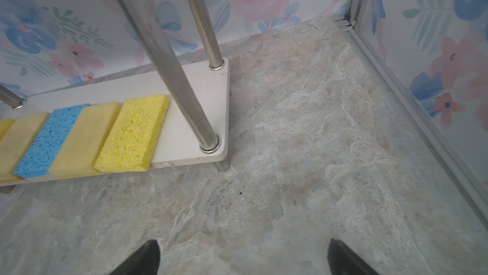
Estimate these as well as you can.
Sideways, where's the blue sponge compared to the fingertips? 31.3 cm to the left.
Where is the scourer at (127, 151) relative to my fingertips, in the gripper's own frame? 15.6 cm to the left, 2.9 cm down and 16.0 cm forward.
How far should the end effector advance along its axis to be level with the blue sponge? Approx. 17.7 cm.
